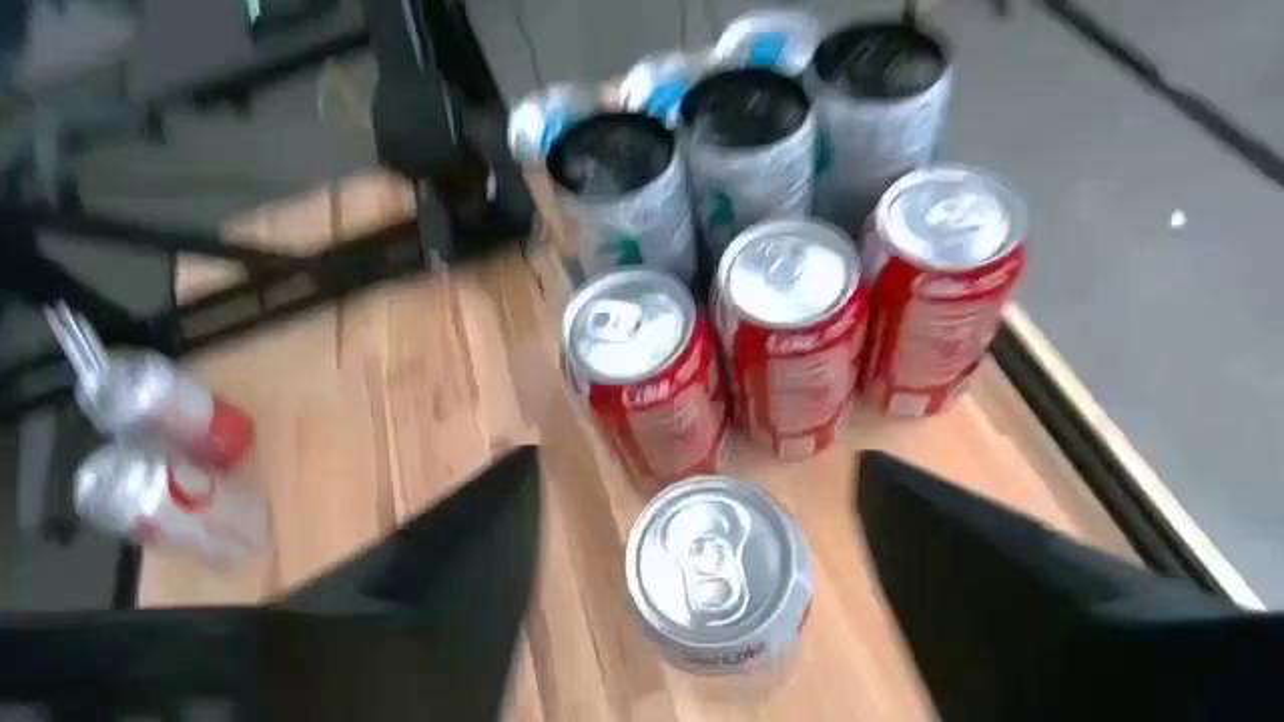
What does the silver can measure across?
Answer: 6.0 cm
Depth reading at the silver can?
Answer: 21.0 cm
